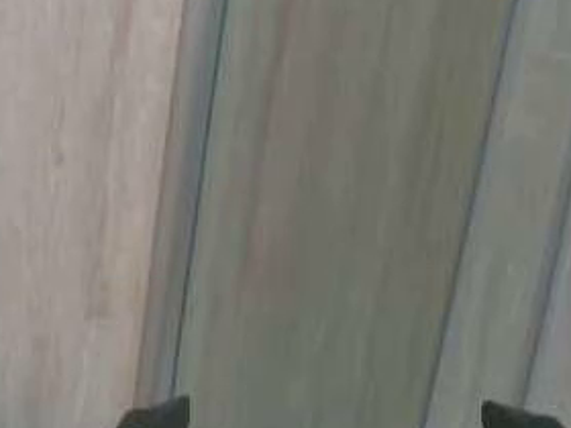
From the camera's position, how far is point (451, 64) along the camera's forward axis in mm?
645

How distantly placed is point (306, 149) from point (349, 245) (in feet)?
0.30

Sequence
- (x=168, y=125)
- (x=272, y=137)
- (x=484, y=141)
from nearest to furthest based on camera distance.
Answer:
(x=484, y=141), (x=272, y=137), (x=168, y=125)

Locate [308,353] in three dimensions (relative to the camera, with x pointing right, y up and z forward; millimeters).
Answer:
(28, -114, 733)

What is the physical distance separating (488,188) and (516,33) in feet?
0.39

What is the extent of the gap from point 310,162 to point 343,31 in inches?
4.32

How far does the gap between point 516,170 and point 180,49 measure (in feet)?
1.33

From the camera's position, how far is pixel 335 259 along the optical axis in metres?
0.71

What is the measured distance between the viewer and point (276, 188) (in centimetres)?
75.2

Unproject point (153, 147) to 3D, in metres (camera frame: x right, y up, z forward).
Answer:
(-0.156, 0.061, 0.813)

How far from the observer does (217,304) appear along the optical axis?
0.82 m

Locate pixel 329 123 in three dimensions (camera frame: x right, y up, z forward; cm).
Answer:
(4.8, 7.2, 69.9)

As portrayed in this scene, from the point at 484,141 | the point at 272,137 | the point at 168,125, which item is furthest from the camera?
the point at 168,125

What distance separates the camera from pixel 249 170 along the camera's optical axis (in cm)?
78.0

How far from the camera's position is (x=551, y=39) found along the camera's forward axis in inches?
22.27

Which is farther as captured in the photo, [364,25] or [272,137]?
[272,137]

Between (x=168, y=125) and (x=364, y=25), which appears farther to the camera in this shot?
(x=168, y=125)

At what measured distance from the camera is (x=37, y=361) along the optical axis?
30.23 inches

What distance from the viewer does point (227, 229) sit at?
0.81 metres

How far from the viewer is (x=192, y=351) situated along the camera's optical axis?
2.815 feet

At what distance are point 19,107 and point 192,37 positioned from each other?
0.21 m

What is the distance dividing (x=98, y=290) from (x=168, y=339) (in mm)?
104
